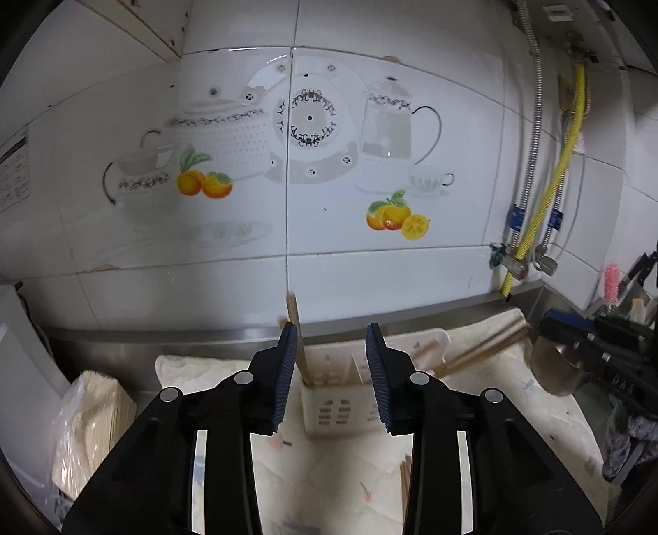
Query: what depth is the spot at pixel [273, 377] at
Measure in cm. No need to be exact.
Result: 8 cm
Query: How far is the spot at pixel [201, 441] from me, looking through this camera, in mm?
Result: 246 mm
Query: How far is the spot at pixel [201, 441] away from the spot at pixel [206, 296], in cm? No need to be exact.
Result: 20 cm
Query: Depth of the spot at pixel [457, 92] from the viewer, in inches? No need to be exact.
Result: 10 in
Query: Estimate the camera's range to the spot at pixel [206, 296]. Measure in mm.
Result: 304 mm
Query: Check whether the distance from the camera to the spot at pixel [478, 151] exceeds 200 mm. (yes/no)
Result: Yes
